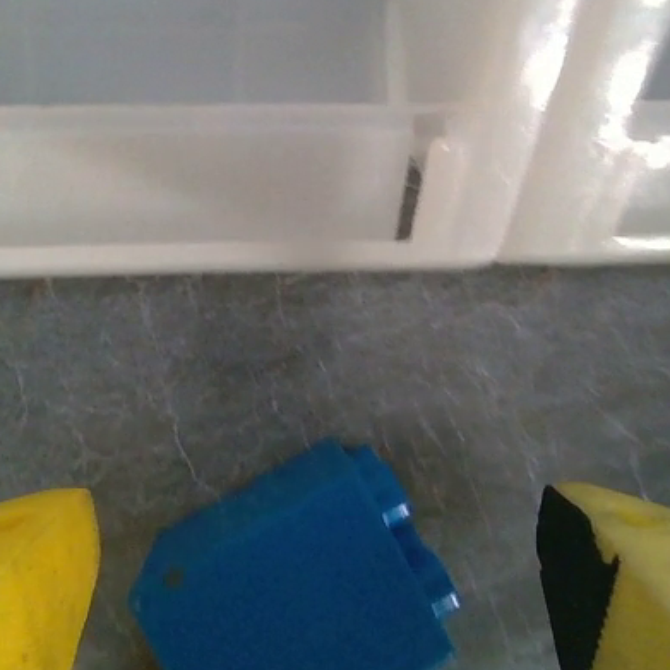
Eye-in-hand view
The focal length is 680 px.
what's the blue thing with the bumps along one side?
a toy building brick

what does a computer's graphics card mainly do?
it works out the images that get shown on the screen.

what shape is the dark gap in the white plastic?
it's a narrow, upright slit.

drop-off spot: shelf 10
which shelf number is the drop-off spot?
the drop-off spot is shelf 10.

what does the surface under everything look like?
grey with pale streaks, like marble

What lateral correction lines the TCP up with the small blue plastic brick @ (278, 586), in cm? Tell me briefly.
From here, 0.5 centimeters left.

